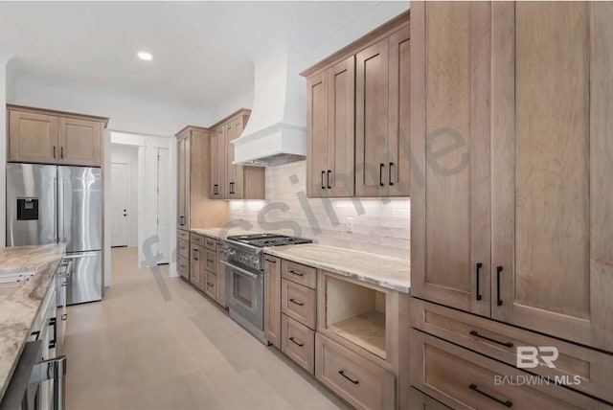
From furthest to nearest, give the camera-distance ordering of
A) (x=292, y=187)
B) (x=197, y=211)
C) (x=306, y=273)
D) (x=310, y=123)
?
(x=197, y=211), (x=292, y=187), (x=310, y=123), (x=306, y=273)

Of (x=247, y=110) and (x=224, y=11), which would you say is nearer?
(x=224, y=11)

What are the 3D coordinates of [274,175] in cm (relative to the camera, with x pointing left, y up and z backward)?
(42, 39, -392)

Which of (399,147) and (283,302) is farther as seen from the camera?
(283,302)

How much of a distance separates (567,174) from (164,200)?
6647 mm

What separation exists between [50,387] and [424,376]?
173 centimetres

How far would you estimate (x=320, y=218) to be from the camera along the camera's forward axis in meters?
3.18

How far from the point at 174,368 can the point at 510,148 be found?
278 cm

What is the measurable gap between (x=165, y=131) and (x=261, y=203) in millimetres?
2402

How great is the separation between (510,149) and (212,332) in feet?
10.0

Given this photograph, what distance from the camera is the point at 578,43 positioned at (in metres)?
1.02

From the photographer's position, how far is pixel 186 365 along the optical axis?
2494 millimetres

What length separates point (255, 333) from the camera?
296 centimetres

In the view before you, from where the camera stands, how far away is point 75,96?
171 inches

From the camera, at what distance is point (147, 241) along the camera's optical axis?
6.33m

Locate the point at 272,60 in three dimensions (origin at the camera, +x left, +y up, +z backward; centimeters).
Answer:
(37, 157, -322)

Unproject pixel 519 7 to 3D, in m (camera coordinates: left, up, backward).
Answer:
(-0.83, 0.77, -1.15)

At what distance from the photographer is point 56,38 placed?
10.2 feet

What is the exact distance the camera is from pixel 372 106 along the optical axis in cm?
215

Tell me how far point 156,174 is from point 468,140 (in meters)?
6.41

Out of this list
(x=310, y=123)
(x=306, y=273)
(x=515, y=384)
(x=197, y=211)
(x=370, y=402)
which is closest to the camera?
(x=515, y=384)

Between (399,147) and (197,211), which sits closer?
(399,147)

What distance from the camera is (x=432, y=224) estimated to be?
4.80 ft
